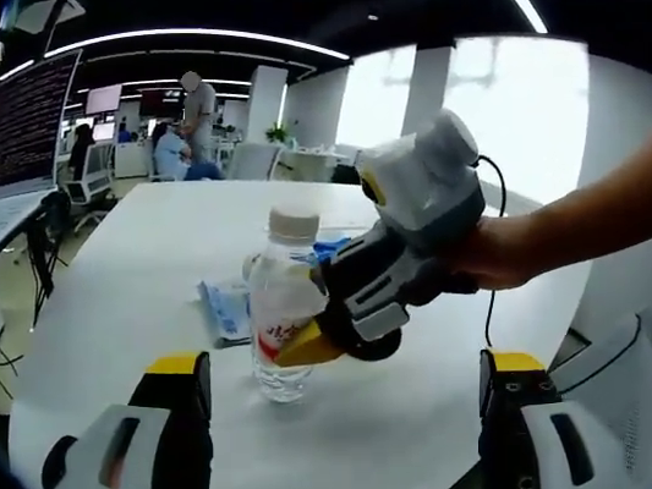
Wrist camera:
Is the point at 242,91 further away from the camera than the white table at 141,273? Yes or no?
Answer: Yes.
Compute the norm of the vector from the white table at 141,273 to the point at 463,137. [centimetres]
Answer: Approx. 45.8 centimetres.
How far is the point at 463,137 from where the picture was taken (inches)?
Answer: Approx. 4.8 inches.
